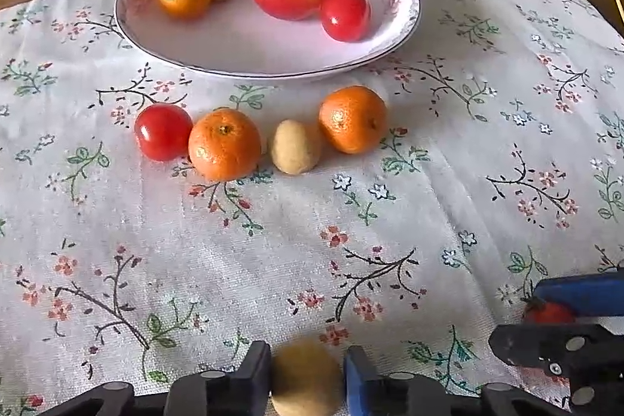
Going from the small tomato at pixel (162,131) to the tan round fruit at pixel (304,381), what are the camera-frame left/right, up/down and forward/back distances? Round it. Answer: Right 0.06m, down 0.10m and back 0.05m.
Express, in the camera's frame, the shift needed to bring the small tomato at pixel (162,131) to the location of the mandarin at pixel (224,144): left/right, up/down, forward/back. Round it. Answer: Right 0.03m, down 0.01m and back 0.00m.
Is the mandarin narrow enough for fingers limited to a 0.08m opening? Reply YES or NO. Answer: YES.
